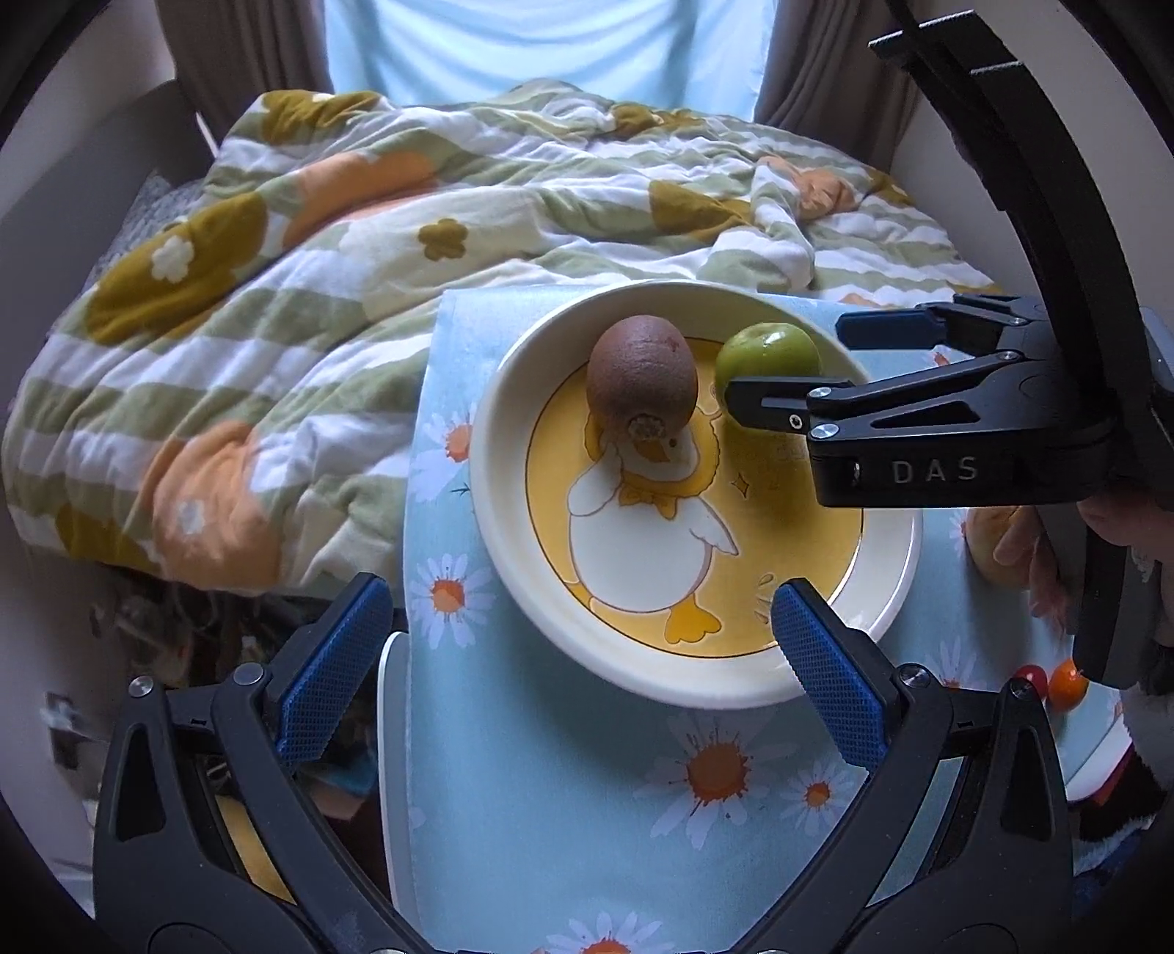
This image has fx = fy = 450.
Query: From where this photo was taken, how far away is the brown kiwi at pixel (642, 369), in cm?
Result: 18.0 cm.
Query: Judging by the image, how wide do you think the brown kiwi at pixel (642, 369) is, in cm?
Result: Maybe 4.7 cm.
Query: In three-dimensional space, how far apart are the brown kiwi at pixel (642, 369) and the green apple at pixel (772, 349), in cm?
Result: Roughly 5.7 cm.
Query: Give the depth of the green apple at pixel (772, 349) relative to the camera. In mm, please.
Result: The green apple at pixel (772, 349) sits about 176 mm away.
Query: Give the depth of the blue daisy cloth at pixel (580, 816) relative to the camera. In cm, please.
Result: It's about 12.9 cm away.
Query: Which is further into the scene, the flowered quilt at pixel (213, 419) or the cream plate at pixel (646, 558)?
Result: The flowered quilt is further away.
